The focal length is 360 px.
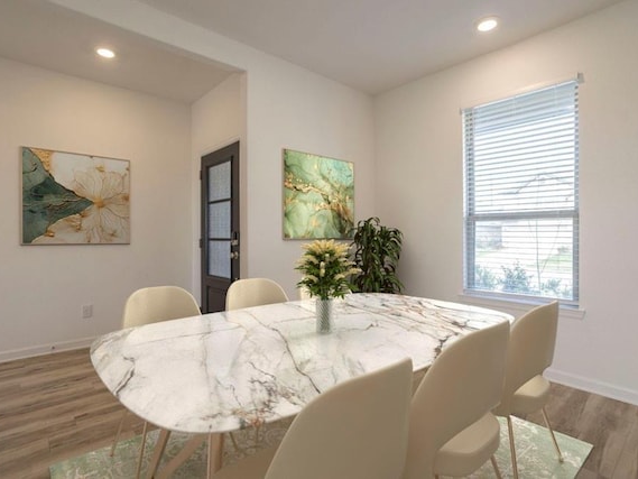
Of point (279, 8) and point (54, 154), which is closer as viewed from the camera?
point (279, 8)

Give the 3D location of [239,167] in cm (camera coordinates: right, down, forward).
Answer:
(-77, -69, 341)

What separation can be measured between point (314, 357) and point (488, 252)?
2.58 metres

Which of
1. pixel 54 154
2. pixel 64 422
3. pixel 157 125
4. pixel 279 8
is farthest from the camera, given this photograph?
pixel 157 125

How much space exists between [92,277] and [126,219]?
0.68 meters

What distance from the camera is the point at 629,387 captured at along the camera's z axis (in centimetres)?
253

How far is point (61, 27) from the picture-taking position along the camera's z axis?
2691 millimetres

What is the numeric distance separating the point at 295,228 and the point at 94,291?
2183 millimetres

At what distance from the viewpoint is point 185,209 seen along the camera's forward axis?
4.28 metres

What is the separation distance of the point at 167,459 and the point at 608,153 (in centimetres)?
340

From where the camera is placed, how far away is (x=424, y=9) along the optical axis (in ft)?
8.49

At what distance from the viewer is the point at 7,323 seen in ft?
10.3

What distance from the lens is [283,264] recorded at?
3.34 metres

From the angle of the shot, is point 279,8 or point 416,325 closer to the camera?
point 416,325

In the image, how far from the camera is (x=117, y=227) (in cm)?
374

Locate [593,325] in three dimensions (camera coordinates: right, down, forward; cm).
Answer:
(202, 64, 270)

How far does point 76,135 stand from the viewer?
3.52 m

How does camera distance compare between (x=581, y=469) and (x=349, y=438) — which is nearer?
(x=349, y=438)

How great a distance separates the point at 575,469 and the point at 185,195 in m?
4.14

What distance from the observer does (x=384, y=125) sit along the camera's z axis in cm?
407

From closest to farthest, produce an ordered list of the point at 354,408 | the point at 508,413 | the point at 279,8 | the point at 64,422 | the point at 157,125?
the point at 354,408
the point at 508,413
the point at 64,422
the point at 279,8
the point at 157,125

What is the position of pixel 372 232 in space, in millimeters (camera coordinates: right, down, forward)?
(541, -67, 3643)

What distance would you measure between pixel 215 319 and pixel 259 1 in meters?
2.17
